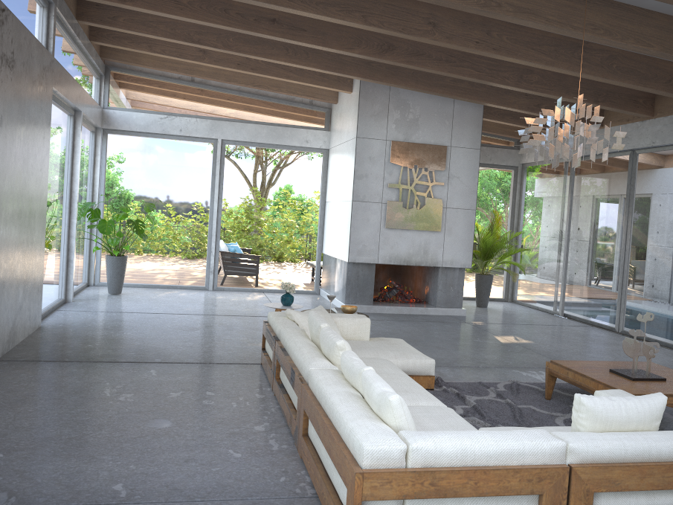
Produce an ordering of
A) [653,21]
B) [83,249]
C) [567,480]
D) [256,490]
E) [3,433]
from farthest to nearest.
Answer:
[83,249] > [653,21] > [3,433] > [256,490] > [567,480]

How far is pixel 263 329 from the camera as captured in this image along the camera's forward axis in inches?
247

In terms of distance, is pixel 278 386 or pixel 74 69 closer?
pixel 278 386

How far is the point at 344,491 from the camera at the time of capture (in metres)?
2.94

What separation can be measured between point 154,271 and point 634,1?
8562mm

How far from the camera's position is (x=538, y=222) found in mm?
12153

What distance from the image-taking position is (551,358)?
24.7 feet

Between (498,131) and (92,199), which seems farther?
(498,131)

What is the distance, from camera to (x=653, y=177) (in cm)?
924

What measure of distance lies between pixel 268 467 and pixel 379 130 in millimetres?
7098

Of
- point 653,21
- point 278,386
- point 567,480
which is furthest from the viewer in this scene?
point 653,21

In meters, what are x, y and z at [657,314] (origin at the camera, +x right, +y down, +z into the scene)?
(4.44, 0.86, 9.04)

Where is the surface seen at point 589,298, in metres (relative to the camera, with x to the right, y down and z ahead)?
(4.10, 0.75, 10.62)

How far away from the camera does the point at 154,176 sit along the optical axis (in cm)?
1151

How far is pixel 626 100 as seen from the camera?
29.3ft

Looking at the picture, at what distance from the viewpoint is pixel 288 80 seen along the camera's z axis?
10.3m

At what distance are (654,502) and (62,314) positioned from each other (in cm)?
722

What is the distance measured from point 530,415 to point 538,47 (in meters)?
4.30

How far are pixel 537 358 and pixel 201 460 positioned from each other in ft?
15.5

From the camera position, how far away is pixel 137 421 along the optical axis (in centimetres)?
445

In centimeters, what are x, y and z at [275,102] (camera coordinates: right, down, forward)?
(-109, -270, 1184)

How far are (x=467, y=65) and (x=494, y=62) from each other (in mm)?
379

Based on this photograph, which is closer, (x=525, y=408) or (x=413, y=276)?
(x=525, y=408)
